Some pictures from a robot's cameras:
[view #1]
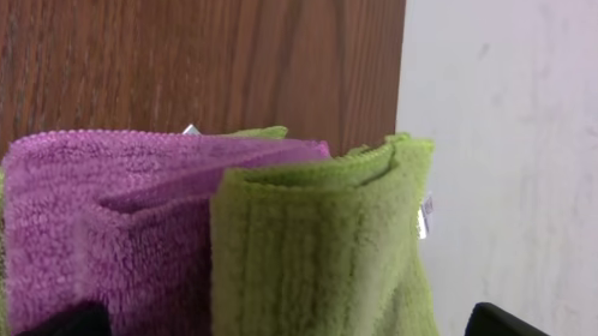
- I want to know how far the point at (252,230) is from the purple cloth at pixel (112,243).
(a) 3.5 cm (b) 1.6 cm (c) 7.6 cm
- (a)
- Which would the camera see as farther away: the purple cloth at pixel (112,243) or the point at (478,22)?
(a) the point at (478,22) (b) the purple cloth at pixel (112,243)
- (a)
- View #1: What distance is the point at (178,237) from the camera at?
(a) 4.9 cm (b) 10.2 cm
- (b)
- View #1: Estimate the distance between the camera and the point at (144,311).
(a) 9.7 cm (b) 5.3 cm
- (a)
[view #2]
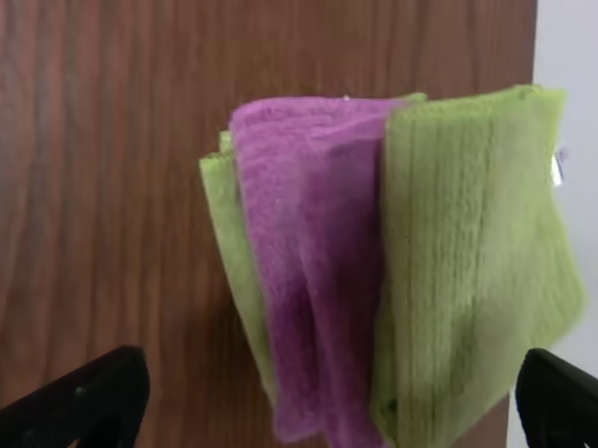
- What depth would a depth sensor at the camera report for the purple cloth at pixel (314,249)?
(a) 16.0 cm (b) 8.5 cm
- (a)
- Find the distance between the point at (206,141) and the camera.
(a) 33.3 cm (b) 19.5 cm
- (b)
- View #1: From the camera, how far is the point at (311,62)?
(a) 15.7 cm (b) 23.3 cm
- (b)
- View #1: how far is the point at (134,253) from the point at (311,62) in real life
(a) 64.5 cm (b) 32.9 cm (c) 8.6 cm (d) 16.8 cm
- (d)
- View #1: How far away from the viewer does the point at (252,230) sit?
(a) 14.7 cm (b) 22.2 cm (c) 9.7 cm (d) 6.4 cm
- (c)
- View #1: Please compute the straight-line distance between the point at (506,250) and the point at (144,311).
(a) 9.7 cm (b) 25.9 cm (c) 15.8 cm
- (b)
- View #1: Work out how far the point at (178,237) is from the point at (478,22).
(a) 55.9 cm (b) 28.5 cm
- (b)
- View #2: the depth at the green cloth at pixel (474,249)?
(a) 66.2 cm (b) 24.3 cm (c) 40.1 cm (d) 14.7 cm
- (d)
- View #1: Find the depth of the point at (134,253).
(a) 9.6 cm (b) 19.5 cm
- (a)
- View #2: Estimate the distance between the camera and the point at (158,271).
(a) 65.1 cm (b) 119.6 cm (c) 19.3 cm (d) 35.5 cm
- (c)
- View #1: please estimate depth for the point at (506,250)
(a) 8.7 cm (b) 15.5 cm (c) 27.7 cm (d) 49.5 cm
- (c)
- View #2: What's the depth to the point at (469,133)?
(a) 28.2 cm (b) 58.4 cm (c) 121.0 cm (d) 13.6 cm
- (d)
